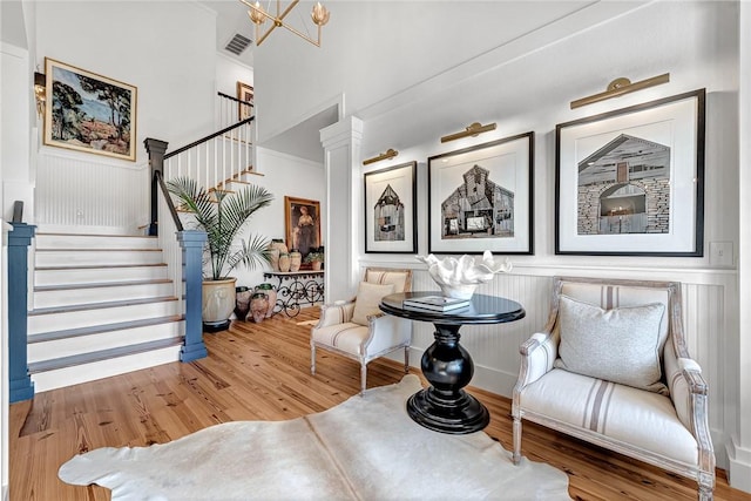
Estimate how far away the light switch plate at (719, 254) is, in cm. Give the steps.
Edge pixels: (721, 240), (721, 267)
Actual size ~ 13.3 cm
Size in pixels = 267 - 240 = 27 px
Focal length ~ 320 px
Depth = focal length * actual size / size in pixels = 320 * 13.3 / 27 = 157.6 cm
